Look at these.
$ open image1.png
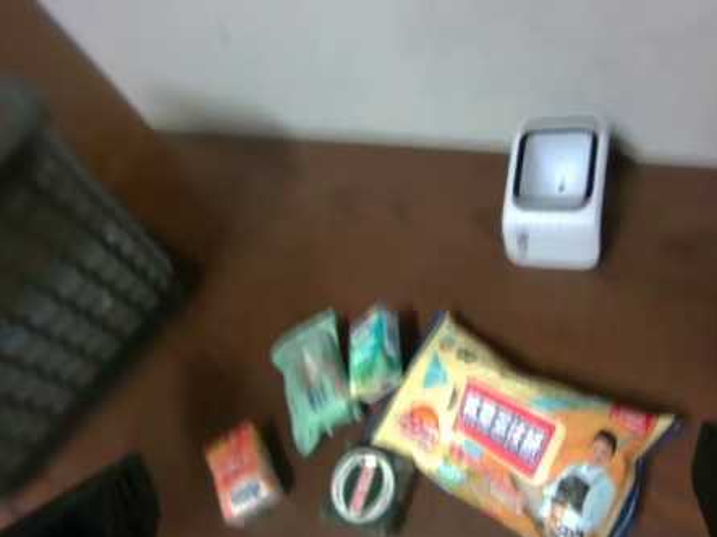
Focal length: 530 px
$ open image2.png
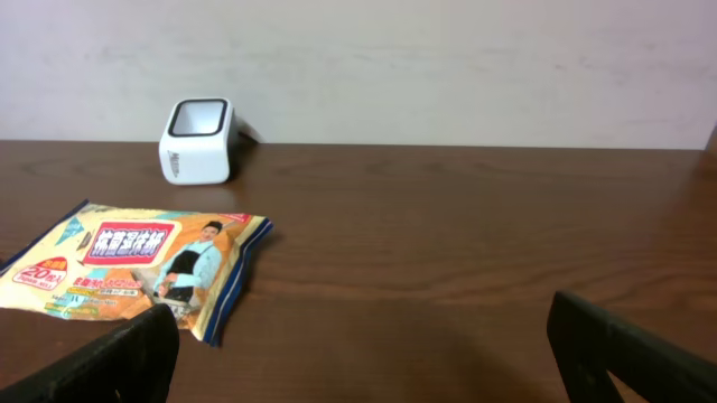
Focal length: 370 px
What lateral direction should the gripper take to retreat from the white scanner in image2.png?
right
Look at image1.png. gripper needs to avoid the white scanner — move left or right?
left
